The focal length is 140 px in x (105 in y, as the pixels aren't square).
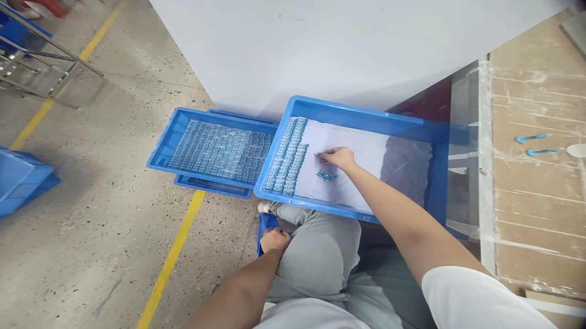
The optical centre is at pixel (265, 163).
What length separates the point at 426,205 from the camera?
0.50m

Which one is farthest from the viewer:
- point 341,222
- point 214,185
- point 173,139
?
point 214,185

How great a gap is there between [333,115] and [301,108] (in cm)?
11.9

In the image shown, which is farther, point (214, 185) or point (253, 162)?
point (214, 185)

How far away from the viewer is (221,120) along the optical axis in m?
0.79

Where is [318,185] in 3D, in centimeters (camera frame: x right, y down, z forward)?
(18.5, 10.3, 49.7)

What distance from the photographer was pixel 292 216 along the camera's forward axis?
605 mm

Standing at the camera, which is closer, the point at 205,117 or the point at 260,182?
the point at 260,182

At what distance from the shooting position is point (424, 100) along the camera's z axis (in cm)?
79.7

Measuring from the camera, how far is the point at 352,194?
504 millimetres

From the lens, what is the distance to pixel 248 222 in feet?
3.17

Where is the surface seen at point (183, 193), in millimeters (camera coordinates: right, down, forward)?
(-573, 277, 1005)

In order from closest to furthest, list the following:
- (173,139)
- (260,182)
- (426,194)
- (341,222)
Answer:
(260,182) → (341,222) → (426,194) → (173,139)

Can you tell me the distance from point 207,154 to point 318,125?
0.59m

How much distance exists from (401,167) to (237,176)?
27.20 inches

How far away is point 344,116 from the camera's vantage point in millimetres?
512

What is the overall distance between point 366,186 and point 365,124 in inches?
13.54

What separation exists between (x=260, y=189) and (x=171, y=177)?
0.93 meters

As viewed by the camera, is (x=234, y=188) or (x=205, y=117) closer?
(x=205, y=117)

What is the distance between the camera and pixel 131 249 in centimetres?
94.3

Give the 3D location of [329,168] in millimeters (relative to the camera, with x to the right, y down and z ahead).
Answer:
(233, 23, 516)

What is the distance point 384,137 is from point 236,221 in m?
1.00

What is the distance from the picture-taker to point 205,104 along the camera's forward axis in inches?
44.44
